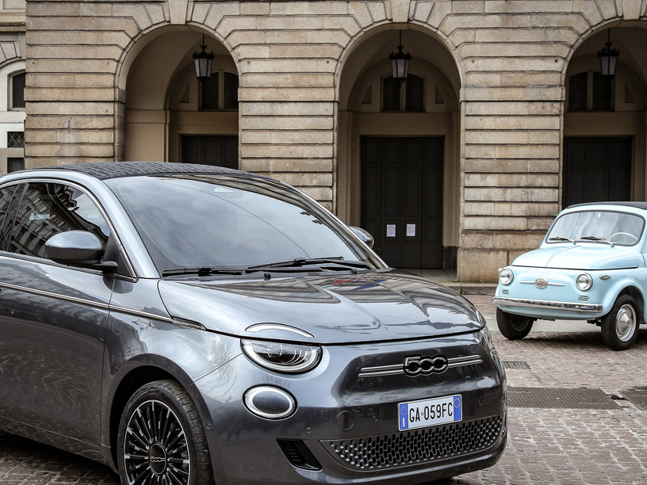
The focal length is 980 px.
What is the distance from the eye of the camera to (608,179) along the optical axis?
2503 cm

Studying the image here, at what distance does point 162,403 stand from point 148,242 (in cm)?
89

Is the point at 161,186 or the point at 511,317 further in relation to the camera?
the point at 511,317

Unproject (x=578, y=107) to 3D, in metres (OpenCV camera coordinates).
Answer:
(6.44, -3.42, 24.99)

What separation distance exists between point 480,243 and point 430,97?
218 inches

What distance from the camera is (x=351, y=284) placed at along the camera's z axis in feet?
15.3

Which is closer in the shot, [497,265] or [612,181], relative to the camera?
[497,265]

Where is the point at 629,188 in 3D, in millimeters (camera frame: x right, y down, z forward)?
(7708, -1367, 24925)

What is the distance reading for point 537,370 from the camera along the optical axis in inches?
380

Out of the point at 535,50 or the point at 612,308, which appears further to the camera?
the point at 535,50

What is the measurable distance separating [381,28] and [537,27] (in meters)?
3.35

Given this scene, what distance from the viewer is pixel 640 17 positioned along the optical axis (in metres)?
21.1

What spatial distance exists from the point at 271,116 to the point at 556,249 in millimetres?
10823

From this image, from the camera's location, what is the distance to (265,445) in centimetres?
390

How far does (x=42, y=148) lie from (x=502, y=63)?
10.4 metres

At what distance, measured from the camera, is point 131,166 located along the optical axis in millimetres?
5495

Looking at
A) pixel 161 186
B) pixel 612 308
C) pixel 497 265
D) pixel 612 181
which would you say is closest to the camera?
pixel 161 186

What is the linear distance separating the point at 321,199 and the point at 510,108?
4.51 meters

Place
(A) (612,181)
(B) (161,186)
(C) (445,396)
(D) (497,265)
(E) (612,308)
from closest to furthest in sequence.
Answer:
(C) (445,396) < (B) (161,186) < (E) (612,308) < (D) (497,265) < (A) (612,181)

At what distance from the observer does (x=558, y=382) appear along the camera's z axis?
29.4 feet

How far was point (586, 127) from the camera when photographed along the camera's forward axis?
24886 mm

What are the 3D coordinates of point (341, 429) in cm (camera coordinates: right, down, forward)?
(7, 75, 393)

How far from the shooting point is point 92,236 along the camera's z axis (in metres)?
4.71
